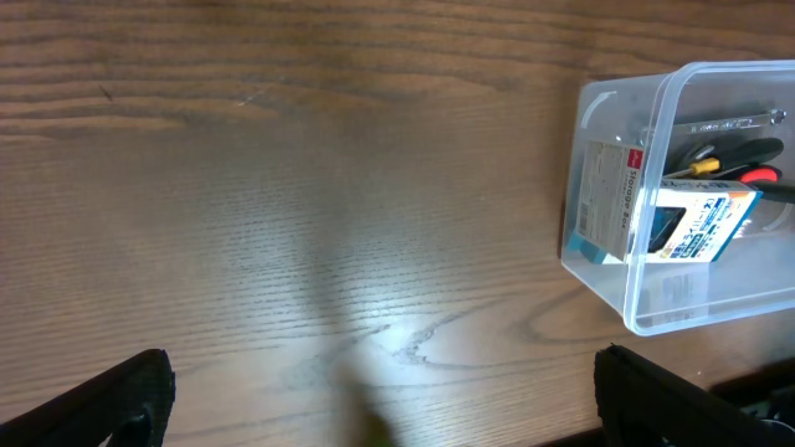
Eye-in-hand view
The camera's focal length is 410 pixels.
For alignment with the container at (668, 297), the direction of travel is right.
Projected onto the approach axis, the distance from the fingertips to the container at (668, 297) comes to 20.3 cm.
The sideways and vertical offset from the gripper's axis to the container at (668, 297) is 22.4 cm to the right and 12.9 cm down.
